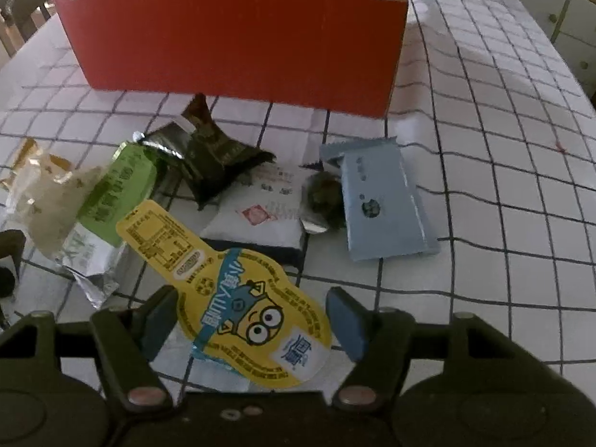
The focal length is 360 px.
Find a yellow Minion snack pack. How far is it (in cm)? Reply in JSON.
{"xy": [241, 311], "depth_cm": 14.1}
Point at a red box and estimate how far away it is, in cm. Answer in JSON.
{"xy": [278, 12], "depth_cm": 20.6}
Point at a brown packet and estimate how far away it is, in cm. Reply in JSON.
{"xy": [209, 159], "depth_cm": 20.9}
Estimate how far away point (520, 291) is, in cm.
18.3
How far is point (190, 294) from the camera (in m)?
0.145
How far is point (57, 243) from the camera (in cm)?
20.9
